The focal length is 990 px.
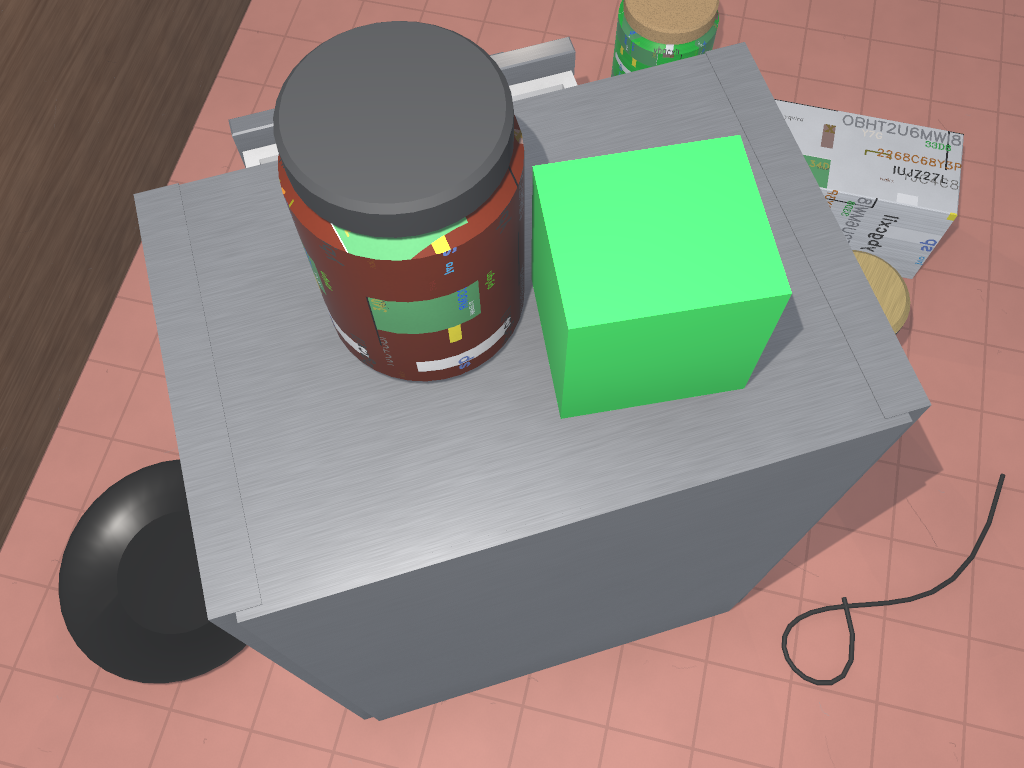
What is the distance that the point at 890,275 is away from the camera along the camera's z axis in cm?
61.1

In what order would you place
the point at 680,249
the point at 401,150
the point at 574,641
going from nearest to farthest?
the point at 401,150
the point at 680,249
the point at 574,641

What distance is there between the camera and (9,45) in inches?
32.37

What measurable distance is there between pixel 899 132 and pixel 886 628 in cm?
34.1

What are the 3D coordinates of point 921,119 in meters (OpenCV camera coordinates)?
(0.334, -0.216, 0.809)

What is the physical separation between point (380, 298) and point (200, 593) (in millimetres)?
433

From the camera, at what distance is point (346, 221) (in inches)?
10.30

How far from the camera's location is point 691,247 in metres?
0.292

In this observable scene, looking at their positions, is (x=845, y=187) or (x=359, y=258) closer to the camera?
(x=359, y=258)

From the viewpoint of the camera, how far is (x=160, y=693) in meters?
0.634

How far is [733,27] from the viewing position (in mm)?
851

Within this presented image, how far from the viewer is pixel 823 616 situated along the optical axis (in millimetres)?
648

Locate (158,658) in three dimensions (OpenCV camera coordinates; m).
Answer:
(-0.225, 0.175, 0.631)

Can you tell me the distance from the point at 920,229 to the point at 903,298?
4.49 inches

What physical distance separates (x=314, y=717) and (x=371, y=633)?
0.272m

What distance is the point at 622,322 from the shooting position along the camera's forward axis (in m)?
0.283

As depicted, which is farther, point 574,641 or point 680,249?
point 574,641
